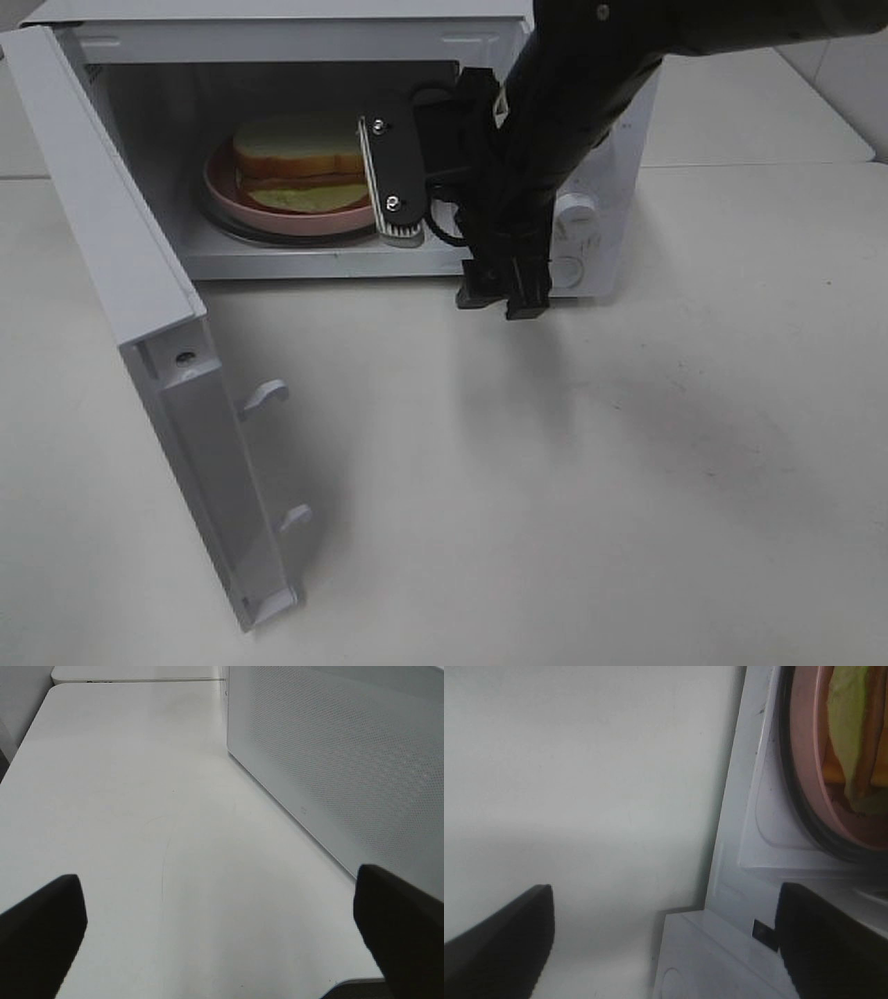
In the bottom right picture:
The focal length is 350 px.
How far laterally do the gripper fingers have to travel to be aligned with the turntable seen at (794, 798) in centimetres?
Right by 10.0 centimeters.

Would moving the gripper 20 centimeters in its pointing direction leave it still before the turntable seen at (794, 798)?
No.

